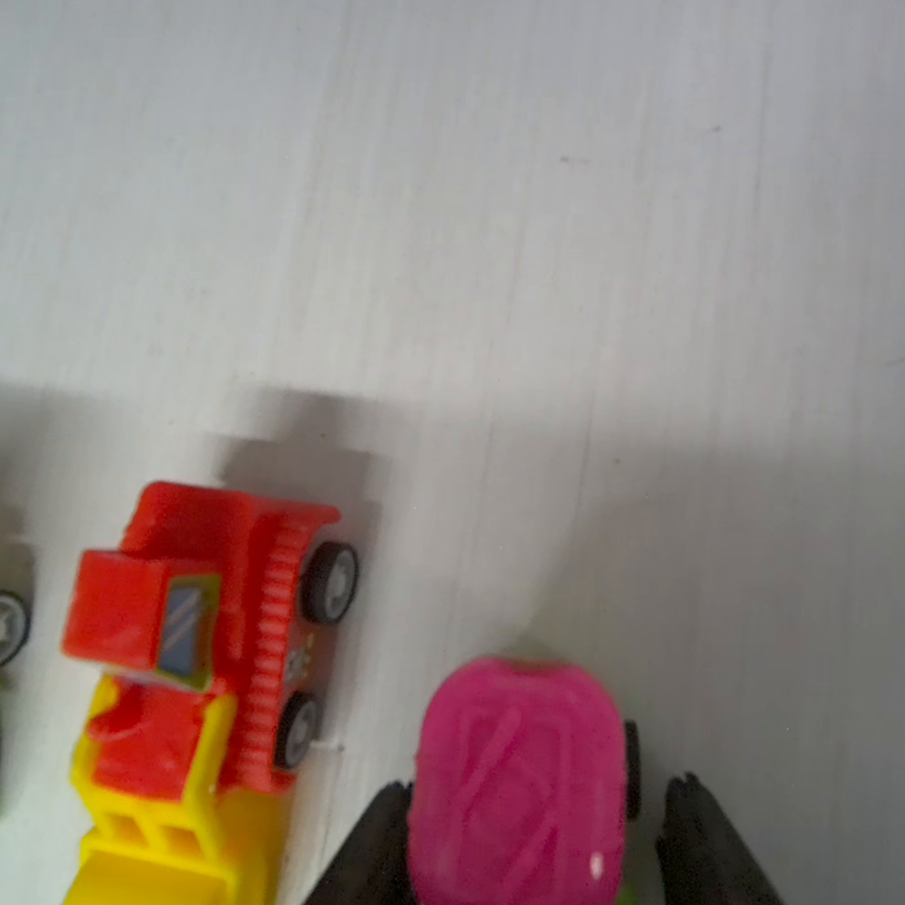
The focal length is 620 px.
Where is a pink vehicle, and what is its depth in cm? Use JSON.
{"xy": [526, 781], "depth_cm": 6.9}
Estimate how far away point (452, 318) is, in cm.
11.4
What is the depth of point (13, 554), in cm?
11.4
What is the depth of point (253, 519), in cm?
8.8
